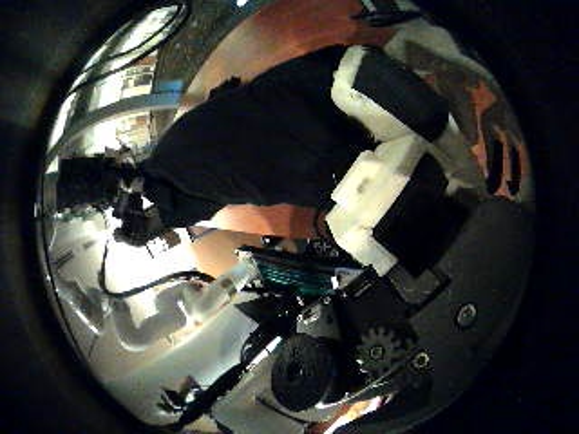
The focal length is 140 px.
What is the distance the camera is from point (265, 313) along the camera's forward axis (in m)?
0.448

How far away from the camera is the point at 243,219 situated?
0.397 meters

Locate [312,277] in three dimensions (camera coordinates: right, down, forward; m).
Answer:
(0.085, 0.199, 0.395)

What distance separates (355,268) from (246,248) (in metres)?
0.450

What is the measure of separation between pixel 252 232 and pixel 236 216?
7.6 centimetres

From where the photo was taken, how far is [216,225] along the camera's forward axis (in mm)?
536

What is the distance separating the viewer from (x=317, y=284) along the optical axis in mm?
393

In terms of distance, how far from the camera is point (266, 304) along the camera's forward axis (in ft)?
1.726

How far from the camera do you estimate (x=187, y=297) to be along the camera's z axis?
1.227 feet

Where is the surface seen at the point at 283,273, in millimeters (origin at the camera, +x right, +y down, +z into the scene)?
(-5, 221, 474)

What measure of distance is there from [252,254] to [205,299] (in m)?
0.252

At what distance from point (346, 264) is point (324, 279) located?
0.084 m

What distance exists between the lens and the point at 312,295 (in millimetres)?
427

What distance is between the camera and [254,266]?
0.556 meters

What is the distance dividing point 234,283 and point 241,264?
9.0 centimetres

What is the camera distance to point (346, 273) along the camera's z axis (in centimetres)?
31.1

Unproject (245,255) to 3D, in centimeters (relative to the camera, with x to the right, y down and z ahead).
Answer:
(-17.3, 18.7, 57.4)
